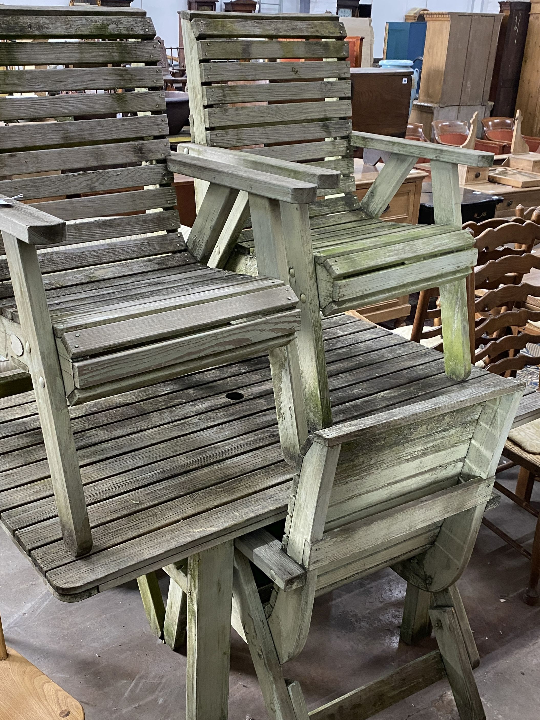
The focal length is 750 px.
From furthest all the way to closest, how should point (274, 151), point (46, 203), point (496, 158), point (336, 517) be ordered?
point (496, 158) > point (274, 151) > point (46, 203) > point (336, 517)

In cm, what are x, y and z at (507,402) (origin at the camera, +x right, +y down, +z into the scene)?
(45, 8, 143)

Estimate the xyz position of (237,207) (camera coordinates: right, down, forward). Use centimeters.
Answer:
(-9, -43, 216)

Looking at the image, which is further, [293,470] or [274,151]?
[274,151]

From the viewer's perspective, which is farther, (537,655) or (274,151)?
(274,151)

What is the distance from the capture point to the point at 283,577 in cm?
135

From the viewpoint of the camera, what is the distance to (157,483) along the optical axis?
1.65m

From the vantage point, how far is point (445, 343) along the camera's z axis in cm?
225

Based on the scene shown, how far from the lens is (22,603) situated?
2.24m

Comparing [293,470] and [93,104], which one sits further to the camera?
[93,104]

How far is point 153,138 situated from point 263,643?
1.49 metres

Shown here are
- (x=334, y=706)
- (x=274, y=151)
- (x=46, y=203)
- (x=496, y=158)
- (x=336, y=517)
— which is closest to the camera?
(x=336, y=517)

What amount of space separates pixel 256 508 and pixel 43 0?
9210 mm

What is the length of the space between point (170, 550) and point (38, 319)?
51cm

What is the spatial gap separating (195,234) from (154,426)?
660 millimetres

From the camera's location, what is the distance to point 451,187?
2265mm

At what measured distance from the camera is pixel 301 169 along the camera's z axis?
191cm

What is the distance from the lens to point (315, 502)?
1.26 meters

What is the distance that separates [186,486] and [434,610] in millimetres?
706

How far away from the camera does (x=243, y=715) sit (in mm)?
1897

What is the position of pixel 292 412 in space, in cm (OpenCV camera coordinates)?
(5, 13, 179)

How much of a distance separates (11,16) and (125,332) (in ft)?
3.73

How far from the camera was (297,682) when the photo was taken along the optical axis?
164cm
